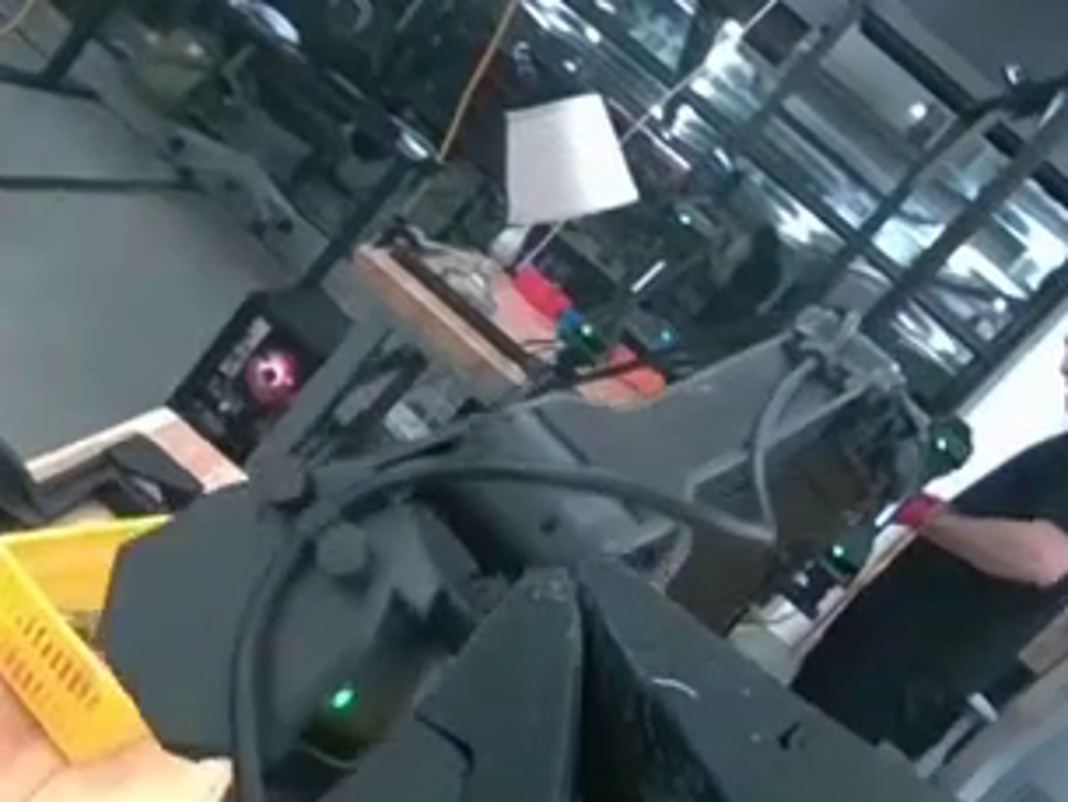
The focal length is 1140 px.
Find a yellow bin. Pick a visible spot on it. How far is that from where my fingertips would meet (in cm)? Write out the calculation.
Where the fingertips would meet: pixel (582, 610), depth ≈ 11.0 cm
Yellow bin: pixel (43, 586), depth ≈ 58.4 cm
Ahead = object depth - fingertip depth = 58.4 - 11.0 = 47.4 cm
Right of the fingertips ≈ -23.4 cm
Down from the fingertips ≈ 7.1 cm
Total distance = sqrt(ahead^2 + right^2 + down^2) = sqrt(47.4^2 + (-23.4)^2 + 7.1^2) = 53.3 cm
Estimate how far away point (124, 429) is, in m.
0.83
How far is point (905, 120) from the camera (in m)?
4.16
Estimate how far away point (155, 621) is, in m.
0.28
